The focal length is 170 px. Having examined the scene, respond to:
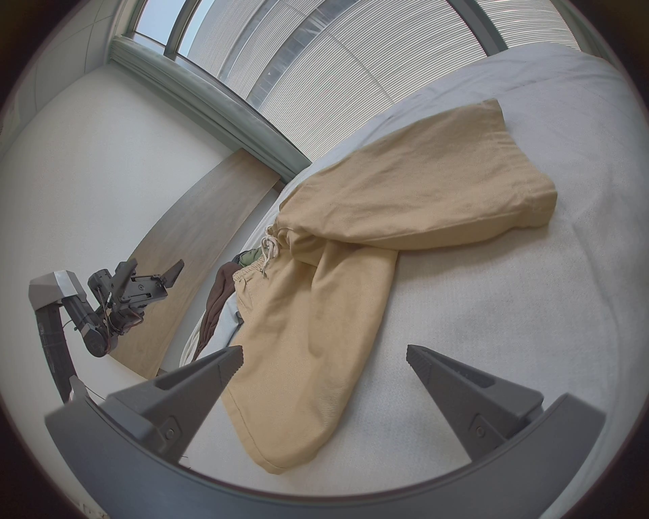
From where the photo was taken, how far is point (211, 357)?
0.216ft

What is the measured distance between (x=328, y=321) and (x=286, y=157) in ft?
4.045

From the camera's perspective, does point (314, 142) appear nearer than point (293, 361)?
No

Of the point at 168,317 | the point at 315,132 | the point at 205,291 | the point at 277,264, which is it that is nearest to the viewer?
the point at 277,264

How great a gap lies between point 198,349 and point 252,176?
1144 mm

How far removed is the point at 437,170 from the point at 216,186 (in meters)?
1.201

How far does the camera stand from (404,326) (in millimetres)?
107

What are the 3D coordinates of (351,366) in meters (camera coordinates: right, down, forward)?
(0.018, 0.070, 0.104)

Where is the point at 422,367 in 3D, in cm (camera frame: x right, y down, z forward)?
(4.7, 5.2, 6.9)

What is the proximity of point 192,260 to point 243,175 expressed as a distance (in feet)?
2.240

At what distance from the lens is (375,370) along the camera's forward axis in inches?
4.05

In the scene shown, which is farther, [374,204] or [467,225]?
[374,204]

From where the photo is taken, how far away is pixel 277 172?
126.2cm

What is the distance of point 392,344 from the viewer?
10.6 cm

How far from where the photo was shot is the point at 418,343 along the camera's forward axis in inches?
3.72

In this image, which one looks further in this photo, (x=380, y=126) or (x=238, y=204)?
(x=238, y=204)

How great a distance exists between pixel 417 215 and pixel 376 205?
0.137ft

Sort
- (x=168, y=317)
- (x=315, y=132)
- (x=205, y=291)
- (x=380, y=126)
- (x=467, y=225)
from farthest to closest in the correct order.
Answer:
(x=315, y=132) → (x=205, y=291) → (x=168, y=317) → (x=380, y=126) → (x=467, y=225)

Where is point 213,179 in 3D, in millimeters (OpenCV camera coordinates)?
(-711, -519, 959)

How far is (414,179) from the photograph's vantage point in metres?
0.149

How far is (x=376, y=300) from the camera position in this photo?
12.2 cm

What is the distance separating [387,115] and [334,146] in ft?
1.450

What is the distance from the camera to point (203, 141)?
0.994m
